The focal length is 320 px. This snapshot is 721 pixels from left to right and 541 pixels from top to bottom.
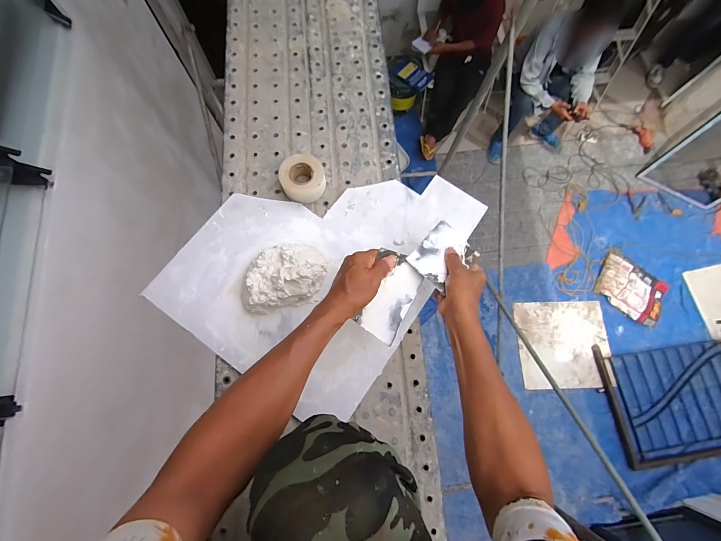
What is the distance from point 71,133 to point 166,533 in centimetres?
146.4

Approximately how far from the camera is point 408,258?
0.524 meters

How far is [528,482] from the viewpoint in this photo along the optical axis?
387mm

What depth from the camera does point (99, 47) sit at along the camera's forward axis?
1372 mm

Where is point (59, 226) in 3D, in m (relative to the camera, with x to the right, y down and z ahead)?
(-0.959, -0.141, 1.010)

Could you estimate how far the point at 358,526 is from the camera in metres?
0.221

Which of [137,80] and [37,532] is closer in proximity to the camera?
[37,532]

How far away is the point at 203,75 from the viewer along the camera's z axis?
58.33 inches

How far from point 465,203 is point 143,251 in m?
1.322

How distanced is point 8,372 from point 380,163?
3.532 ft

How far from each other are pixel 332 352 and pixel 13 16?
4.918 ft

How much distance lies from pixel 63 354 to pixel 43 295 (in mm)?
182

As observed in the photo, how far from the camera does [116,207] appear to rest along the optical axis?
4.176 feet

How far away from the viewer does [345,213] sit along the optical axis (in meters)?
0.749

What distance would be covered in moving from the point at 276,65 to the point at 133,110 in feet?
3.444

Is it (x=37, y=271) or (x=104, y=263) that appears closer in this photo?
(x=37, y=271)

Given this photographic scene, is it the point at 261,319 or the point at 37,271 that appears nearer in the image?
the point at 261,319

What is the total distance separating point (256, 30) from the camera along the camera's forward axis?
945mm

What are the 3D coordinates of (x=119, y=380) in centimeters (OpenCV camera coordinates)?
(-85.5, 38.8, 112.2)

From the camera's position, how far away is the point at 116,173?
1317 mm

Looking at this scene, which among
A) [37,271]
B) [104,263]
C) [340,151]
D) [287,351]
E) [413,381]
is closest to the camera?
[287,351]

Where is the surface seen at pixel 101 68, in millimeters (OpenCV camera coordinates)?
(-1112, -868, 1358)

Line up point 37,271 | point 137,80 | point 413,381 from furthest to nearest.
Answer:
point 137,80, point 37,271, point 413,381
